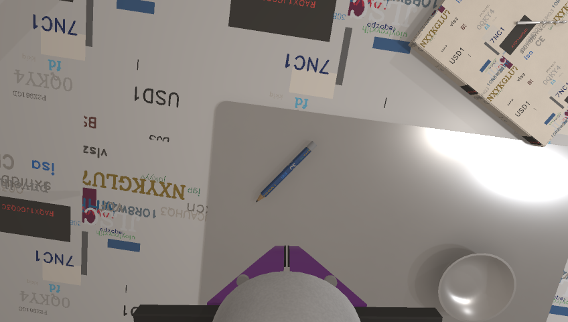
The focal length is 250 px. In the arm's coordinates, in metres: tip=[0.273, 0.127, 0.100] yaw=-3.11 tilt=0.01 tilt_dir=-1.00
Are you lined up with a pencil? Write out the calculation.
Pencil: at (287, 170)
Where the gripper would land: (287, 178)
Offset right in the picture ≈ -0.001 m
Offset up in the picture ≈ 0.014 m
Picture right, in the arm's axes = (cos(yaw), sin(yaw)) = (cos(-3.11), sin(-3.11)) = (-1.000, -0.032)
Picture up, in the arm's axes = (-sin(yaw), cos(yaw)) = (0.032, -1.000)
Move = offset right × picture right + offset up × picture up = -0.001 × (-1.000, -0.032) + 0.014 × (0.032, -1.000) = (0.001, -0.014) m
Target = tip + move = (0.273, 0.127) + (0.001, -0.014) = (0.274, 0.113) m
Length of the move = √(0.001² + (-0.014)²) = 0.014 m
Lined up (within 0.02 m)? 0.014 < 0.02, so yes
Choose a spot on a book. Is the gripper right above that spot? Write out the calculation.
Book: at (504, 59)
Where the gripper would land: (287, 178)
Offset right in the picture ≈ 0.274 m
Offset up in the picture ≈ 0.159 m
Picture right, in the arm's axes = (cos(yaw), sin(yaw)) = (cos(-3.11), sin(-3.11)) = (-1.000, -0.032)
Picture up, in the arm's axes = (-sin(yaw), cos(yaw)) = (0.032, -1.000)
Move = offset right × picture right + offset up × picture up = 0.274 × (-1.000, -0.032) + 0.159 × (0.032, -1.000) = (-0.269, -0.168) m
Target = tip + move = (0.273, 0.127) + (-0.269, -0.168) = (0.004, -0.041) m
Length of the move = √((-0.269)² + (-0.168)²) = 0.317 m
Lined up (within 0.02 m)? 0.317 ≥ 0.02, so no
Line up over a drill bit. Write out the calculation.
Drill bit: at (539, 22)
Where the gripper would land: (287, 178)
Offset right in the picture ≈ 0.308 m
Offset up in the picture ≈ 0.201 m
Picture right, in the arm's axes = (cos(yaw), sin(yaw)) = (cos(-3.11), sin(-3.11)) = (-1.000, -0.032)
Picture up, in the arm's axes = (-sin(yaw), cos(yaw)) = (0.032, -1.000)
Move = offset right × picture right + offset up × picture up = 0.308 × (-1.000, -0.032) + 0.201 × (0.032, -1.000) = (-0.302, -0.211) m
Target = tip + move = (0.273, 0.127) + (-0.302, -0.211) = (-0.029, -0.084) m
Length of the move = √((-0.302)² + (-0.211)²) = 0.368 m
Lined up to begin with (within 0.02 m)? 0.368 ≥ 0.02, so no
